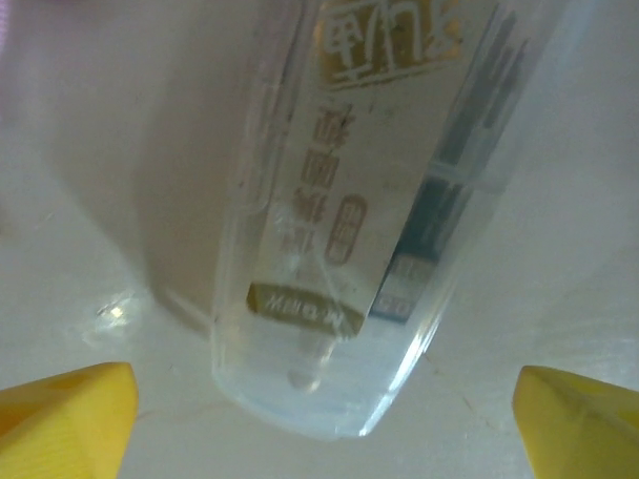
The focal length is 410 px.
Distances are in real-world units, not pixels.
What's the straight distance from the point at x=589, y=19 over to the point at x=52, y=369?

Just about 14.6 cm.

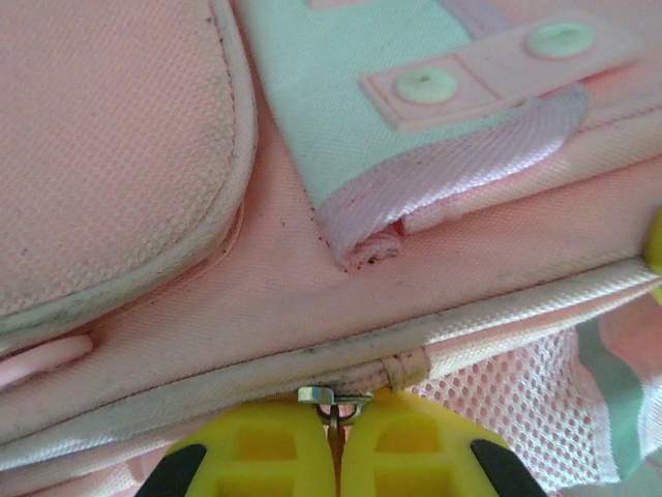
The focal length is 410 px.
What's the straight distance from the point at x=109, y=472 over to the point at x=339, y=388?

Just about 5.5 cm.

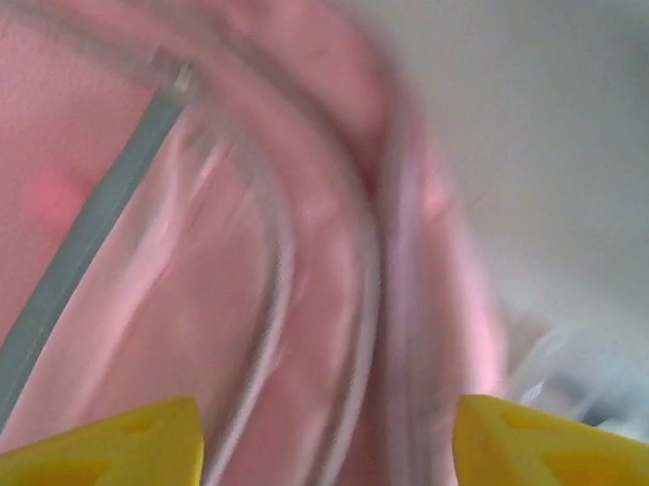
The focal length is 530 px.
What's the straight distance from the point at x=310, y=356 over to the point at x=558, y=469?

Just about 8.4 cm.

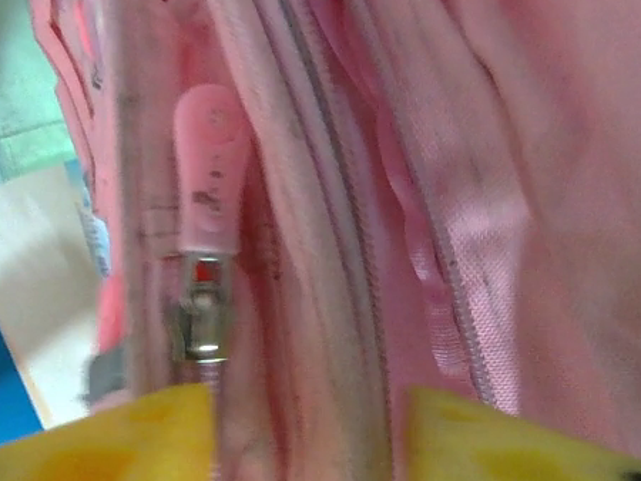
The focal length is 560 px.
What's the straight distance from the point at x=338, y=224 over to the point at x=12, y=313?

Just about 74.2 cm.

